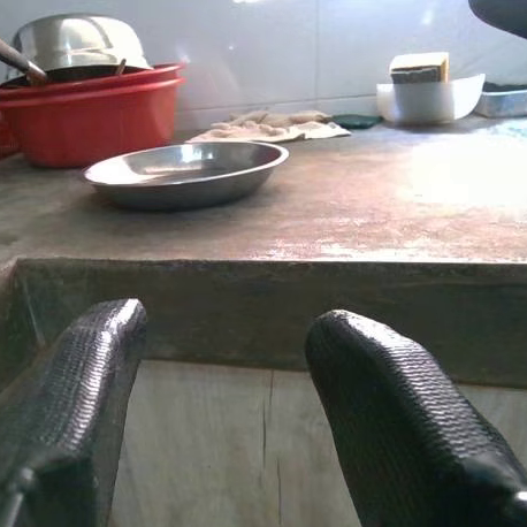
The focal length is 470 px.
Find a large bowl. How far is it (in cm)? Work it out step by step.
Position in the image: (413, 102)
Endpoints: (430, 83), (434, 124)
Apparent size = √((434 − 430)² + (124 − 83)²) = 41 px
True size ≈ 5.3 cm
Distance = focal length × true size / apparent size = 470 × 5.3 / 41 = 60.8 cm
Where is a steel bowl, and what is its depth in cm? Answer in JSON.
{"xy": [62, 40], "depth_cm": 59.2}
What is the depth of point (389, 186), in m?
0.390
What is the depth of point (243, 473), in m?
0.397
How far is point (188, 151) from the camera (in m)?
0.505
